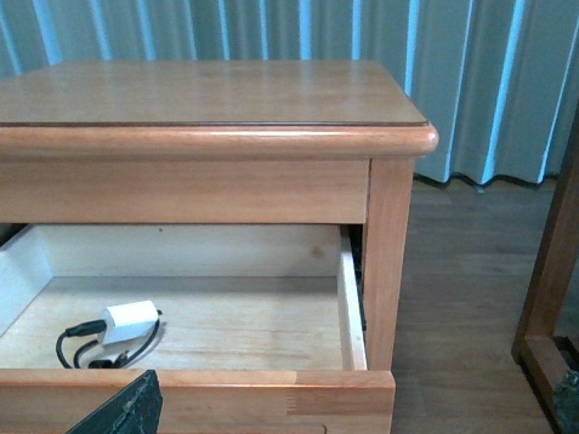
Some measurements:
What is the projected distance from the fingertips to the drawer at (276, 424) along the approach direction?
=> I'd say 12.8 centimetres.
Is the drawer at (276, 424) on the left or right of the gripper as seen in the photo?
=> Left for the drawer at (276, 424).
